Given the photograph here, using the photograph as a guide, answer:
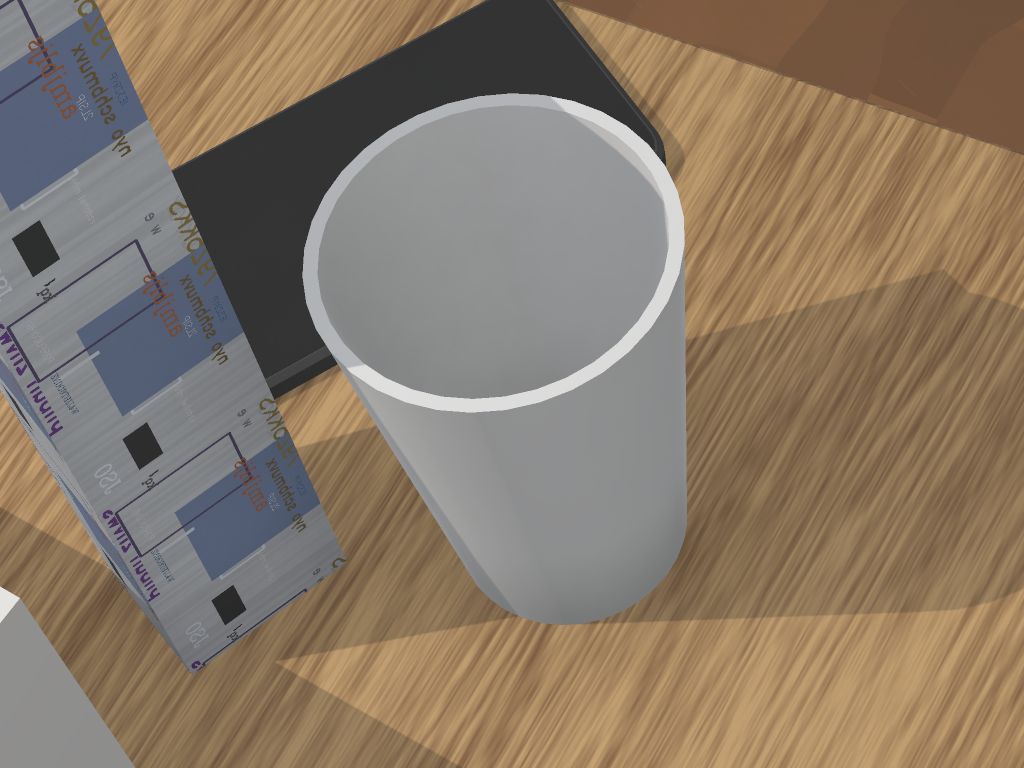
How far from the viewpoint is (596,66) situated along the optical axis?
2.193ft

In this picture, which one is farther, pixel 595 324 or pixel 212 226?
pixel 212 226

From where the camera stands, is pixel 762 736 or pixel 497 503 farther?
pixel 762 736

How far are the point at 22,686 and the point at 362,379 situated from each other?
85 mm

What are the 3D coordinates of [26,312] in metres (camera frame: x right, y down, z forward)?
(-0.089, -0.013, 0.488)

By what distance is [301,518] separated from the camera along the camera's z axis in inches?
23.18

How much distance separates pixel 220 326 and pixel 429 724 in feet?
0.371

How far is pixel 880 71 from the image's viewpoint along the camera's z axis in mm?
1519

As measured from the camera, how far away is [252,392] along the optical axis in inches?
21.53

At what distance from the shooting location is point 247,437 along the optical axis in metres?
0.556

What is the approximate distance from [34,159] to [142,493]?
104 millimetres

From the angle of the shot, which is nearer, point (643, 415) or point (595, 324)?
point (643, 415)

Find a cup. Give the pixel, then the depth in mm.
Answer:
[512, 303], 584 mm

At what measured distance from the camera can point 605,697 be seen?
0.585 m

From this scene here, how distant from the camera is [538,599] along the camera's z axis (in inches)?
22.97

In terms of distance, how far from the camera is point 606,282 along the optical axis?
22.48 inches

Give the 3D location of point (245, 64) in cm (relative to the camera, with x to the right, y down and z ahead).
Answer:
(-7.0, -8.3, 69.8)

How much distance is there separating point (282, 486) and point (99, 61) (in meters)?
0.143
